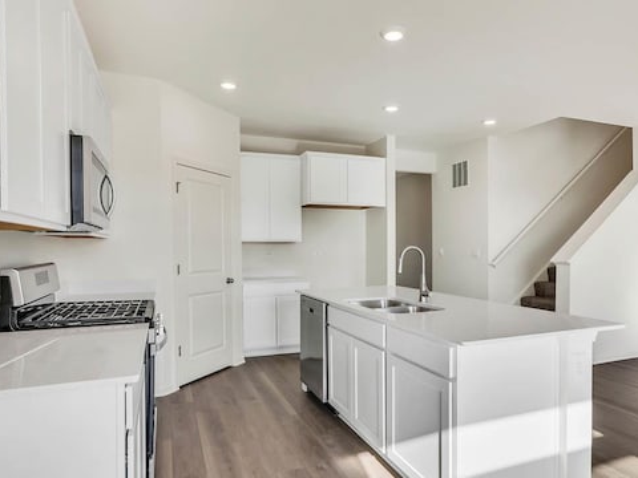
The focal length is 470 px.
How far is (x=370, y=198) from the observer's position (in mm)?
5558

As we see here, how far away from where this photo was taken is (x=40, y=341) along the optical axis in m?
1.91

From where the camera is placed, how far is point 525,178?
5.89 meters

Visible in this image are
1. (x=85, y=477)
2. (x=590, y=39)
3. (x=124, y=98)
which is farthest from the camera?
(x=124, y=98)

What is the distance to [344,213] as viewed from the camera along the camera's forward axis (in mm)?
6111

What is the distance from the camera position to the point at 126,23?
286cm

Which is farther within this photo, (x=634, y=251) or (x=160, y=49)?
(x=634, y=251)

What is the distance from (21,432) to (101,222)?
4.25ft

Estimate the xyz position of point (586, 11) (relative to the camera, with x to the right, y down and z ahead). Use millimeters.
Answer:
(1496, -1272, 2523)

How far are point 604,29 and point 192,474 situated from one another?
3525mm

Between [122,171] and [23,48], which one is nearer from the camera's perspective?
[23,48]

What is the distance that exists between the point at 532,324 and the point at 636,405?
6.67 feet

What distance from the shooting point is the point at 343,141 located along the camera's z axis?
5.94 meters

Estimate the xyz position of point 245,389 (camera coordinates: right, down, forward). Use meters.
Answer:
(-0.63, 1.30, 4.09)

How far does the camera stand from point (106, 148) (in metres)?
3.23

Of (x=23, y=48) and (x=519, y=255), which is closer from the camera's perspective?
(x=23, y=48)

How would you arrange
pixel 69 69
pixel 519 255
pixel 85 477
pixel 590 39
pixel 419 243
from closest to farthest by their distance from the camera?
pixel 85 477 → pixel 69 69 → pixel 590 39 → pixel 519 255 → pixel 419 243

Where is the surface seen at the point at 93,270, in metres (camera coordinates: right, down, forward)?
(-1.75, 0.24, 3.77)

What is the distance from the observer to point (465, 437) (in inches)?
78.6

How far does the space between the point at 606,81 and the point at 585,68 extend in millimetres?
431

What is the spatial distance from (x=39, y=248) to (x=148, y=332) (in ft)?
5.47

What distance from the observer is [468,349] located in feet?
6.57

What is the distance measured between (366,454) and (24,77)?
8.16 feet
